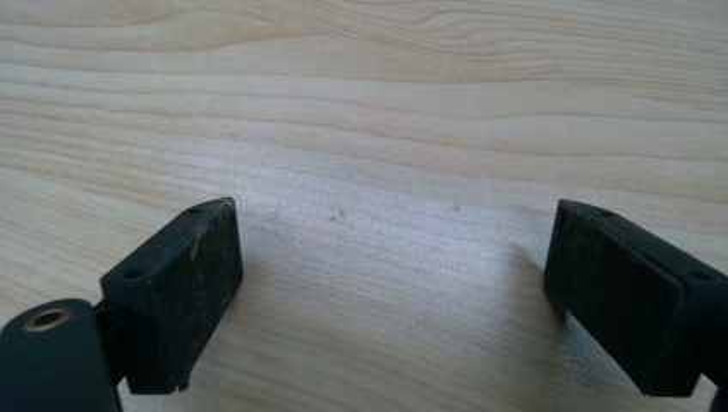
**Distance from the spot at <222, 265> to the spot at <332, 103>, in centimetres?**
7.0 cm.

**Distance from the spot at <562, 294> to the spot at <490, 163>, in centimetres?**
4.5 cm.

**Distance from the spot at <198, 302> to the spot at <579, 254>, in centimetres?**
7.8 cm.

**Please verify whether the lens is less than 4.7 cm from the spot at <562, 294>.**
No.

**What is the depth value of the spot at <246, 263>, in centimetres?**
10.2 cm.

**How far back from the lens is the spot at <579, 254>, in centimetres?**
7.9 cm.

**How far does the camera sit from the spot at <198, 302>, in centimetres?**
7.0 cm.

